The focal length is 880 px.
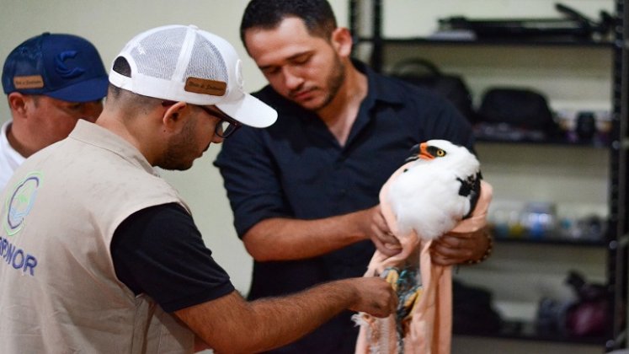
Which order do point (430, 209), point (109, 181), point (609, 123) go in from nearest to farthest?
point (109, 181)
point (430, 209)
point (609, 123)

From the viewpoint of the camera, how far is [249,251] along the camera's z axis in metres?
1.90

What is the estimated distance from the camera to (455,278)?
12.8 feet

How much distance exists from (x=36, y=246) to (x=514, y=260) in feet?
9.96

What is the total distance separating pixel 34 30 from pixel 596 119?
260 cm

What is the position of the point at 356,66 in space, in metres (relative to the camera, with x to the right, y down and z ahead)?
(0.10, -0.27, 2.13)

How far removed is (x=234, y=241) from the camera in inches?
76.2

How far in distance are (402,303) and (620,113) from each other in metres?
2.19

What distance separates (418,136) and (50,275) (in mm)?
979

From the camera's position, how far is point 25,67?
1787 mm

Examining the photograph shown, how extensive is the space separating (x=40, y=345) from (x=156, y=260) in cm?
23

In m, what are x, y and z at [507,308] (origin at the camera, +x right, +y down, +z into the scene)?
(0.88, 0.59, 3.99)

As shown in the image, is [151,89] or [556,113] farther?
[556,113]

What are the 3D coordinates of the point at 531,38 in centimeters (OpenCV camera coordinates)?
(91, -58, 367)

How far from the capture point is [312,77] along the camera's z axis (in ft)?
6.30

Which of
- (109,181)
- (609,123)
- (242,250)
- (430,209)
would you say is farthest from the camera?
(609,123)

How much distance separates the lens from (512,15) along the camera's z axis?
12.8 ft

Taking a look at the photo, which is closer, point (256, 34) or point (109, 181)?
point (109, 181)

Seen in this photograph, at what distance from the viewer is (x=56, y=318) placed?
4.13ft

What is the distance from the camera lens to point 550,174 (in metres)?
3.93

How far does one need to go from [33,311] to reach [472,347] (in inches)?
118

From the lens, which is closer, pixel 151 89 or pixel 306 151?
pixel 151 89

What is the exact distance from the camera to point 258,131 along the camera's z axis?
1982mm
